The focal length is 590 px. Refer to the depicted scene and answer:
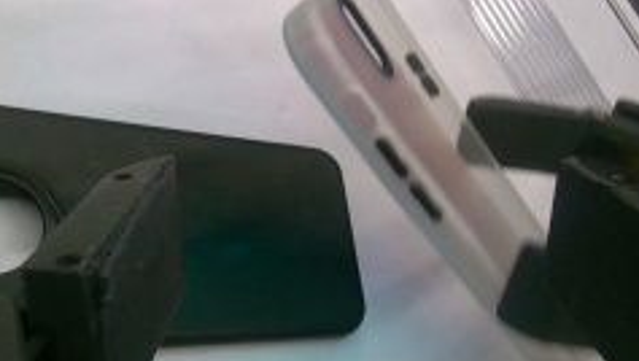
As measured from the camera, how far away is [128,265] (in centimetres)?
7.4

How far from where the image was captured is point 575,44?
1.374 feet

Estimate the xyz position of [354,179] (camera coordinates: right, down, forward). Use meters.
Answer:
(0.015, -0.001, 0.263)

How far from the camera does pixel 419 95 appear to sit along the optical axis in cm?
17.6

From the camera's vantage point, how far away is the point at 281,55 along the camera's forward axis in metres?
0.270

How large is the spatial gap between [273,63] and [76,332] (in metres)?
0.213

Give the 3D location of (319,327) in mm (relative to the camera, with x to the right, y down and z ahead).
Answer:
(0, 54, 212)

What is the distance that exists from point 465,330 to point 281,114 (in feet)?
0.413

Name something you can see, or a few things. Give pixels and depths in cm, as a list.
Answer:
- black phone case [254,241]: 21.1 cm

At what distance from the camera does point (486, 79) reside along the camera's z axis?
34.8 cm

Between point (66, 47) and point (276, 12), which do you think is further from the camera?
point (276, 12)

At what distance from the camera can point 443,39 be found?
342mm

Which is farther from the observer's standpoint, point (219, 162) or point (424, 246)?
point (424, 246)

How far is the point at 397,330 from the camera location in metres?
0.242

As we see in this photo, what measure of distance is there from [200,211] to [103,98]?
57 millimetres

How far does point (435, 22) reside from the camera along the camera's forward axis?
1.130ft

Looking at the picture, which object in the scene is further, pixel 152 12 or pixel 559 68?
pixel 559 68

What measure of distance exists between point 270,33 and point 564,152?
0.465ft
